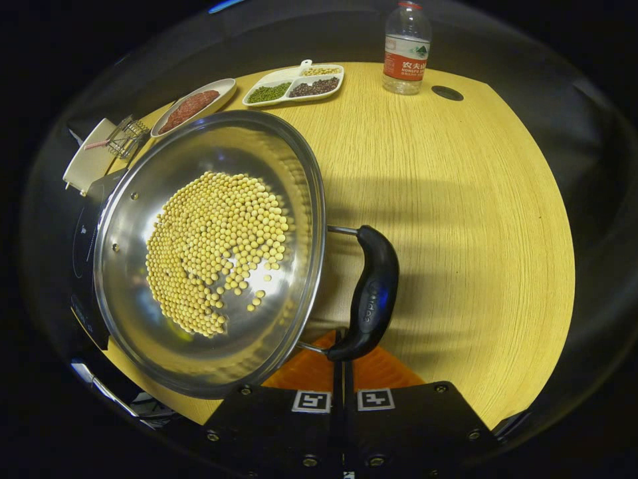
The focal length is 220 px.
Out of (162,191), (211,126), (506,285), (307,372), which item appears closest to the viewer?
(307,372)

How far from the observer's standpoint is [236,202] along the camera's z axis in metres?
0.20

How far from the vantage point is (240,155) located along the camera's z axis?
0.19 metres

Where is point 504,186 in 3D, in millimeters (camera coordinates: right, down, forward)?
(203, -70, 162)

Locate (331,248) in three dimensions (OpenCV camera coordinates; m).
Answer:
(0.010, 0.008, 0.173)

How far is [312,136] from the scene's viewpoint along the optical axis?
22.3cm

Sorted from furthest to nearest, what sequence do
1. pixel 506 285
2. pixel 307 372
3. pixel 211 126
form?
1. pixel 211 126
2. pixel 506 285
3. pixel 307 372

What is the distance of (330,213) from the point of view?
186mm

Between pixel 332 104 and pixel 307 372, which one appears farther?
pixel 332 104

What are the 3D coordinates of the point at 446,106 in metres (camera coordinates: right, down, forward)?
(0.180, -0.227, 0.210)

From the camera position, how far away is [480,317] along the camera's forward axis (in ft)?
0.43

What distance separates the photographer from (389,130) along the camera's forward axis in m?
0.21

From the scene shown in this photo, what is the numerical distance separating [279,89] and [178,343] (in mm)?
409

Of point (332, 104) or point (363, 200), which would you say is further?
point (332, 104)

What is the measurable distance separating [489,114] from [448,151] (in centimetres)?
17.3

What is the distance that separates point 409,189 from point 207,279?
0.21 m

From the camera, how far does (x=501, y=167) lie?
0.17 metres

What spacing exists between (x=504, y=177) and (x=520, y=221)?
0.207 ft

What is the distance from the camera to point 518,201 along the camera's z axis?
6.07 inches

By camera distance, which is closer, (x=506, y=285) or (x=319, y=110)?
(x=506, y=285)

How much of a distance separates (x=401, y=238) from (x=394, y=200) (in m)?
0.04

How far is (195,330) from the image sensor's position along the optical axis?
16.3 cm

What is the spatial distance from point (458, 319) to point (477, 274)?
47 millimetres
